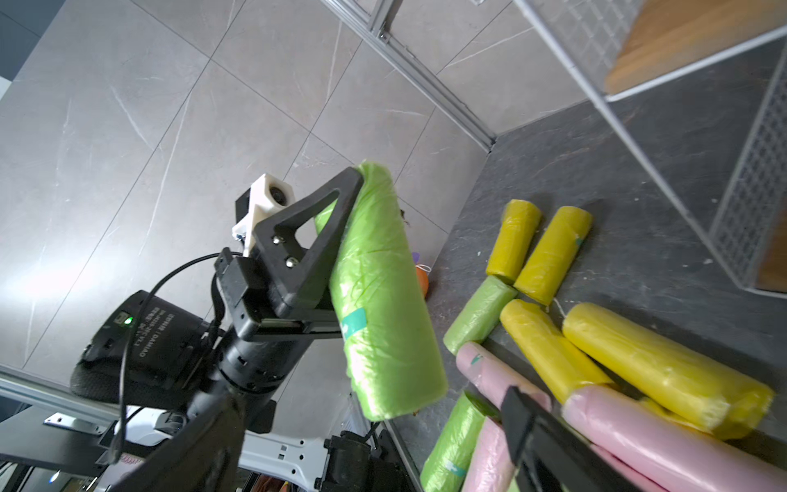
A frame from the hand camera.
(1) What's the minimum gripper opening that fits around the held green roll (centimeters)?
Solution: 4.8 cm.
